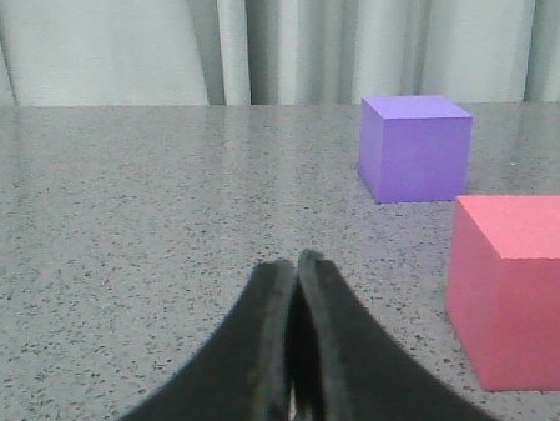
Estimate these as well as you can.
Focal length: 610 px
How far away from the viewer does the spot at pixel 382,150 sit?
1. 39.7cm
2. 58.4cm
1. 39.7cm
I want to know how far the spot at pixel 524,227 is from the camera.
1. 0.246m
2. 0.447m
1. 0.246m
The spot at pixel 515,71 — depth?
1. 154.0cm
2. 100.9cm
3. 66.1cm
3. 66.1cm
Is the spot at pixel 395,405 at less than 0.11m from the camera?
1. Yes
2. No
1. Yes
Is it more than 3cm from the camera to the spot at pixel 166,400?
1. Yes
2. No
1. Yes
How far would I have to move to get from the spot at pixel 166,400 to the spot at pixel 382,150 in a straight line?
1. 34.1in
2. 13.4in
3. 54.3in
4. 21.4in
2. 13.4in
